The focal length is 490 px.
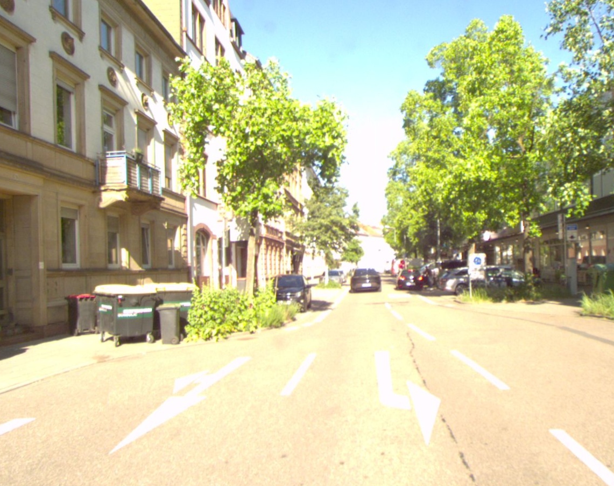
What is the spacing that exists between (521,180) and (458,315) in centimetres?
684

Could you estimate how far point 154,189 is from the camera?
16.9m

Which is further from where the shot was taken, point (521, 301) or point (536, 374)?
point (521, 301)

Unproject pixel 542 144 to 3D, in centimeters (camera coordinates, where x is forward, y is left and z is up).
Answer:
(1719, -853, 351)

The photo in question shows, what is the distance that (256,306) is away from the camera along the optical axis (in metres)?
14.3

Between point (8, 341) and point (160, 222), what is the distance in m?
8.49

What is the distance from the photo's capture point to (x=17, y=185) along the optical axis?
11935mm

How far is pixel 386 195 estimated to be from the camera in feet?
200

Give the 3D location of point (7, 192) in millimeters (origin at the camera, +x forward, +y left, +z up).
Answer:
(11628, 6584, 1077)

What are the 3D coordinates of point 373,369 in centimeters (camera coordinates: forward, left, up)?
(792, -114, -210)

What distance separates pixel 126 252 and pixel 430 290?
20.3m

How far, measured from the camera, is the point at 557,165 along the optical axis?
17.4 meters

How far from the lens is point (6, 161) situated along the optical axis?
11579mm

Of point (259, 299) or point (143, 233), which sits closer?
point (259, 299)

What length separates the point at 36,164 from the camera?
12.7 meters

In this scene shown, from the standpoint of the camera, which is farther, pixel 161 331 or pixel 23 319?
pixel 23 319

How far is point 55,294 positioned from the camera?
1314 cm

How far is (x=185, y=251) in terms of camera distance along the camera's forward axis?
2193cm

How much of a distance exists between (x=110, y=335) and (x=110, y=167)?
589 centimetres

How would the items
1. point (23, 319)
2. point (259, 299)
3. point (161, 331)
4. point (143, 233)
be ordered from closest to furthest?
point (161, 331), point (23, 319), point (259, 299), point (143, 233)

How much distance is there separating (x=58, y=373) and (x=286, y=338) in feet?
17.3

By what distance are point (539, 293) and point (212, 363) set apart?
16.3 meters

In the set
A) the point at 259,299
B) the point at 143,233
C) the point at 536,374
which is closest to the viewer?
the point at 536,374
